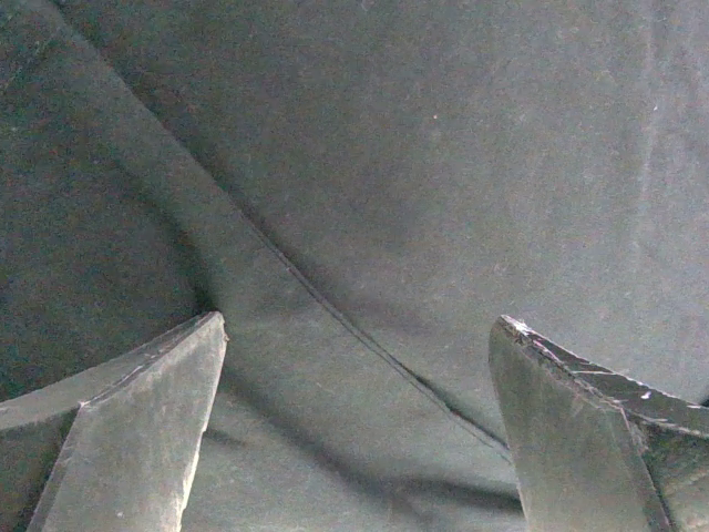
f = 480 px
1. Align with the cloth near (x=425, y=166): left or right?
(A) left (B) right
(B)
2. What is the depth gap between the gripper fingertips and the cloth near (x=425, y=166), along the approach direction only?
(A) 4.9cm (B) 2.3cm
(A)
